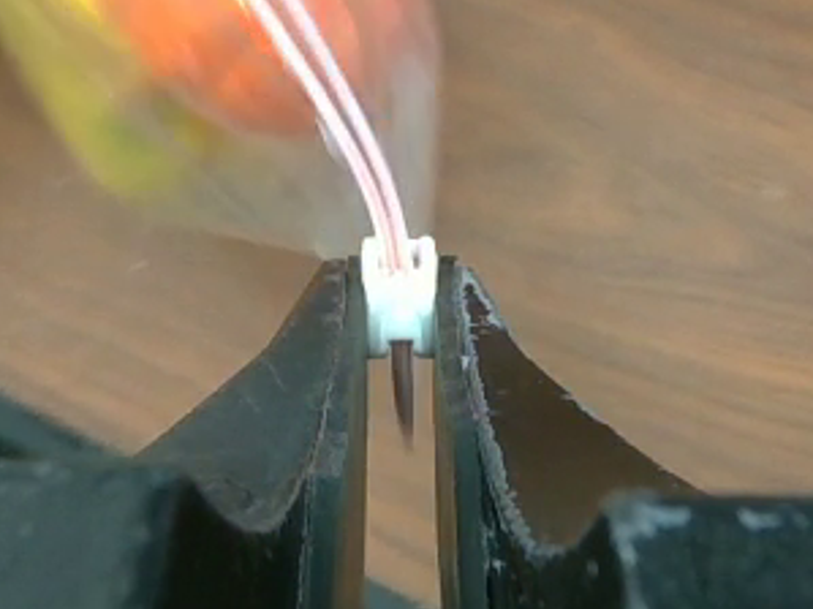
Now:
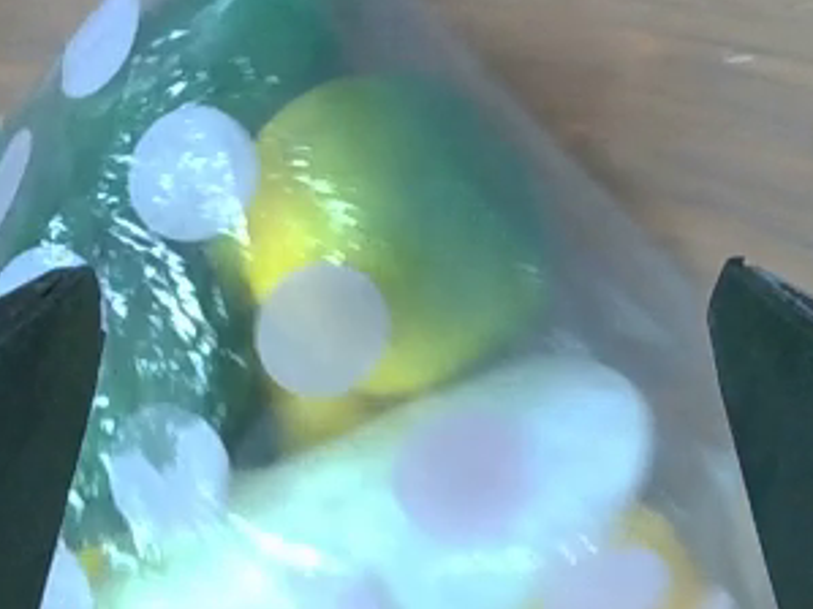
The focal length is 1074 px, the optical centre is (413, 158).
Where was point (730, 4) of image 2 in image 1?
out of view
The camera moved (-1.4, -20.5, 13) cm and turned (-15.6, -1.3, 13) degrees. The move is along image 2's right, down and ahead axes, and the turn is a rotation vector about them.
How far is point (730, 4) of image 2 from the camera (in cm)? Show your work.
Same point in image 1: out of view, so can't triangulate
Estimated depth ≈ 26.8 cm
